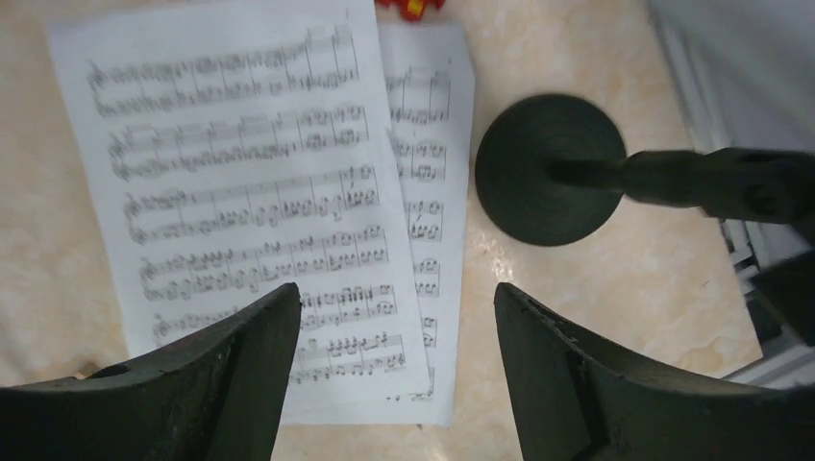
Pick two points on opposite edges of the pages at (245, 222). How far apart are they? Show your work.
Real size ≈ 21.0 cm
Edges: (106, 246), (401, 197)
Apparent size = √((401 − 106)² + (246 − 197)²) = 299 px
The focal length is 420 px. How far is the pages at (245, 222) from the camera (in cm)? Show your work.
Depth = focal length × real size / apparent size = 420 × 21.0 / 299 = 29.5 cm
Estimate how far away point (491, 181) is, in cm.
29.1
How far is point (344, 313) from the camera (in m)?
0.309
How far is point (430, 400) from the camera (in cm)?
32.6
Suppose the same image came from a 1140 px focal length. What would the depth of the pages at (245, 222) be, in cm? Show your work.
Depth = focal length × real size / apparent size = 1140 × 21.0 / 299 = 80.1 cm
